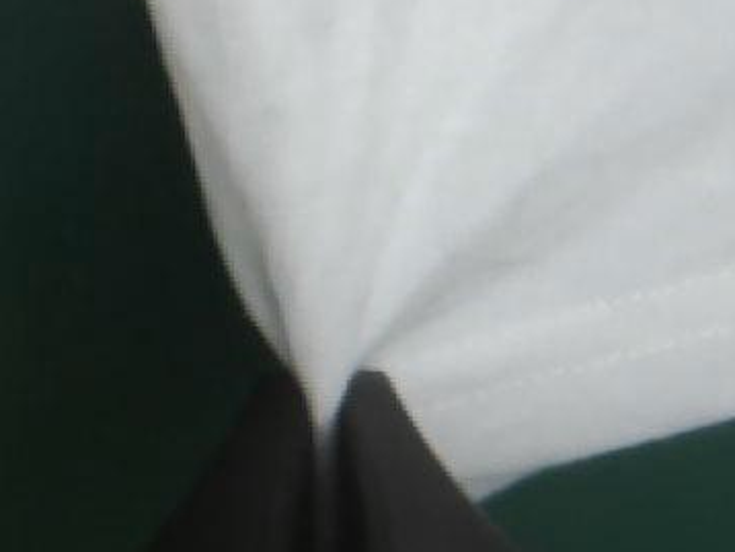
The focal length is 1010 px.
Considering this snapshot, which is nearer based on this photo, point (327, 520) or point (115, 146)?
point (327, 520)

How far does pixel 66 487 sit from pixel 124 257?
40mm

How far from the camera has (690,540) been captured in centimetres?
18.9

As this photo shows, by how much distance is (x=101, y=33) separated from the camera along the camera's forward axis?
148 mm

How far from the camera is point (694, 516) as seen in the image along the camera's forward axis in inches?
7.37

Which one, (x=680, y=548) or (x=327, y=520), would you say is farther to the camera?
(x=680, y=548)

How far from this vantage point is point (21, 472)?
0.546ft

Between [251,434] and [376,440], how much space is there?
0.012 metres

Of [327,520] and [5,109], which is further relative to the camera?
[5,109]

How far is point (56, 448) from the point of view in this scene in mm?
166

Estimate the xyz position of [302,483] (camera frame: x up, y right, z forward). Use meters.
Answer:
(-0.019, -0.006, 0.098)

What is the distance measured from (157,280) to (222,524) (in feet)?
0.266

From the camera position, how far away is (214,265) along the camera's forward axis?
162 millimetres

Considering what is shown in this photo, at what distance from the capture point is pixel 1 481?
0.166 m

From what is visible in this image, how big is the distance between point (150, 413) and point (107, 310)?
0.019m

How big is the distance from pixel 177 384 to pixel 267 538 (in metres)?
0.086

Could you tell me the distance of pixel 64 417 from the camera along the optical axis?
0.165 metres

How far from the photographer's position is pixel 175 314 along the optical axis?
16.3cm

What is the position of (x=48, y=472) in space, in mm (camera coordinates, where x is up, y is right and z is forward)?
(-32, -52, 167)

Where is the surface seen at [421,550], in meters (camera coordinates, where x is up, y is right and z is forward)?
(-0.021, 0.004, 0.082)
